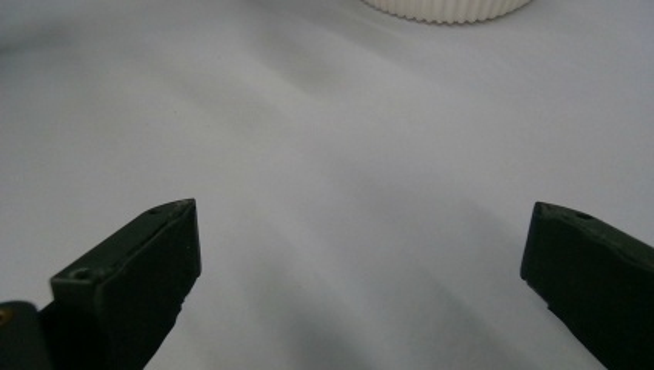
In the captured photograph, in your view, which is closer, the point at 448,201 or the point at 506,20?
the point at 448,201

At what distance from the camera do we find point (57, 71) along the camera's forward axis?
25.7 centimetres

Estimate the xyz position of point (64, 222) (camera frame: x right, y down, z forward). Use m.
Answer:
(-0.128, 0.018, 0.162)

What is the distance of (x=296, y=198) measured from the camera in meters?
0.153

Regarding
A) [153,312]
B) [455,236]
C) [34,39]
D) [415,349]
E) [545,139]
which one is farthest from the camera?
[34,39]

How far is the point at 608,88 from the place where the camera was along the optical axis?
0.171 m

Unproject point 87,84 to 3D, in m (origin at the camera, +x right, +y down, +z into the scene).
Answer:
(-0.172, -0.074, 0.240)

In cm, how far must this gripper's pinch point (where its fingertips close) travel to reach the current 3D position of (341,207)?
3.5

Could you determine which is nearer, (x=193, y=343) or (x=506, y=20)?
(x=193, y=343)

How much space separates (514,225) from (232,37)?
23.0cm

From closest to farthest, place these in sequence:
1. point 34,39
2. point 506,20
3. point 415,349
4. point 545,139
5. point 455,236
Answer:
point 415,349 → point 455,236 → point 545,139 → point 506,20 → point 34,39

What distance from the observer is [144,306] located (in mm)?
64

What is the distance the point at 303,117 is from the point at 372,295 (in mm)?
105

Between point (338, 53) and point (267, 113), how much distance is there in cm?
6.9

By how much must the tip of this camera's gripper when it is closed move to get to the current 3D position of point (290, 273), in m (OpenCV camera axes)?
(-0.023, 0.026, 0.019)

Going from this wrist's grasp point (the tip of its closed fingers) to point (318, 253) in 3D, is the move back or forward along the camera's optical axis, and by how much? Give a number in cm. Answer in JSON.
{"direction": "forward", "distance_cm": 2.2}

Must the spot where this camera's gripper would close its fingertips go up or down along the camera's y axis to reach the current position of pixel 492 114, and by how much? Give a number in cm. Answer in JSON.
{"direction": "up", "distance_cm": 4.4}

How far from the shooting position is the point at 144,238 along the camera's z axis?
0.068 m

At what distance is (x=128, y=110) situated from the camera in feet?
0.700

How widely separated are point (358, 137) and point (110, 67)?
20.7 cm

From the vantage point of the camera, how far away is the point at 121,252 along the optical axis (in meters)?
0.063

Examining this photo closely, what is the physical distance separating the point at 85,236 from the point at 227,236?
0.070m

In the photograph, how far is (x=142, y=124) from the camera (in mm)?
202

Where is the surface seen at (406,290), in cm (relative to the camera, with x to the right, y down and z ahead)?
(2.9, 3.8, 12.1)

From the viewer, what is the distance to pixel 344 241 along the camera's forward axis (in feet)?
0.449

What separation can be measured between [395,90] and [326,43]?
2.82 inches

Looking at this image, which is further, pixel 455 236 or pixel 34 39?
pixel 34 39
